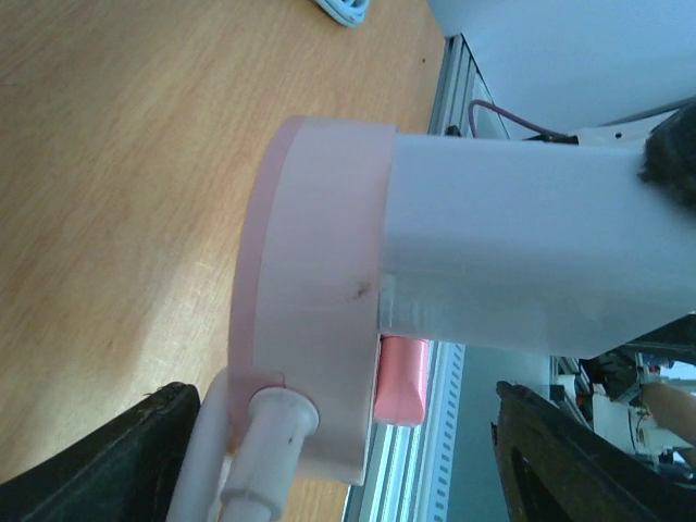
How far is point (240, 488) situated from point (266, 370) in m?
0.020

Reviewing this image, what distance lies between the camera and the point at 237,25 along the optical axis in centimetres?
29.1

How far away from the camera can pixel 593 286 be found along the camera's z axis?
0.218ft

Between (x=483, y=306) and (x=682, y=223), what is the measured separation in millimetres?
33

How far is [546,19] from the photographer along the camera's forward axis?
63.6cm

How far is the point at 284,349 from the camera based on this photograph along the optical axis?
7.5 cm

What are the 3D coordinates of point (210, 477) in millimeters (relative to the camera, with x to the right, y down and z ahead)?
(-24, 40, 76)

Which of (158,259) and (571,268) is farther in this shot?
(158,259)

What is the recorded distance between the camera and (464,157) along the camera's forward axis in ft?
0.242

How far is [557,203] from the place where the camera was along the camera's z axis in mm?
68

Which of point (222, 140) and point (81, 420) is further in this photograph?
point (222, 140)

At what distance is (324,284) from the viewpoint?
0.244 feet

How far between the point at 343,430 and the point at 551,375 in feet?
2.858

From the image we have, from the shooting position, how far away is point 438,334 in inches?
3.77

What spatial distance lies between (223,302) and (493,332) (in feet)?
0.625

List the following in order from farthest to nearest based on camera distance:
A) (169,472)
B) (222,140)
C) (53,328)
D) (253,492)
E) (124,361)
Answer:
(222,140) → (124,361) → (53,328) → (169,472) → (253,492)

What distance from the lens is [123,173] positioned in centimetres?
21.4

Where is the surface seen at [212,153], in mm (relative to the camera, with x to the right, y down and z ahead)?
(-81, -64, 260)

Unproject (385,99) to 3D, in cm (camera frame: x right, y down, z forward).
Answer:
(4.3, -16.8, 45.1)

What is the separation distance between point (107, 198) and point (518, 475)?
0.206m

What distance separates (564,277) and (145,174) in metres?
0.214

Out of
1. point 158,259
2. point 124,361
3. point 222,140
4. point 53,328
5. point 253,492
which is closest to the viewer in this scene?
point 253,492

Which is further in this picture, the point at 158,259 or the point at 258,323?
the point at 158,259
